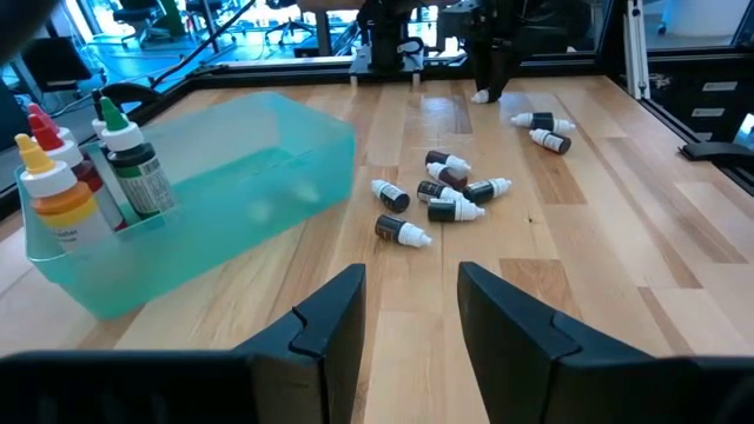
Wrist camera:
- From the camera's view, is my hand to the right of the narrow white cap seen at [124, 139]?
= Yes.
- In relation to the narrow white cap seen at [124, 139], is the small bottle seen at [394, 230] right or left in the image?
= right
